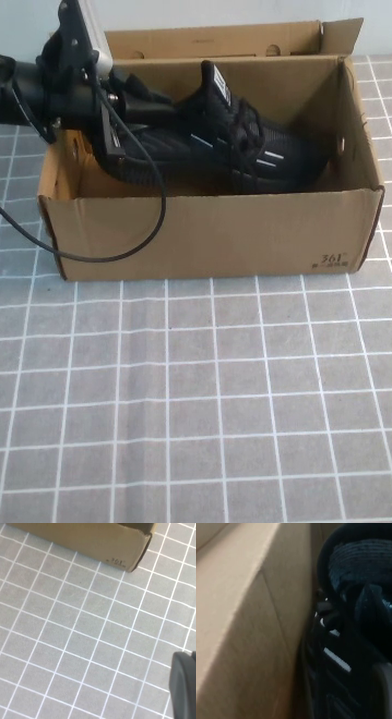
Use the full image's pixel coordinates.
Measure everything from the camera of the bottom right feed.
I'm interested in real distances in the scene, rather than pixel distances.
pixel (209, 542)–pixel (275, 533) distance	15.2 cm
distance to pixel (209, 542) minus distance to pixel (275, 533)	13.1 cm
camera-to-pixel (287, 664) distance	22.1 cm
pixel (383, 676) observed depth	9.8 cm
estimated 3D distance, pixel (287, 664) to pixel (383, 676)	12.7 cm
measured distance pixel (256, 587) to pixel (210, 713)	6.9 cm
pixel (256, 587) camera depth	17.7 cm
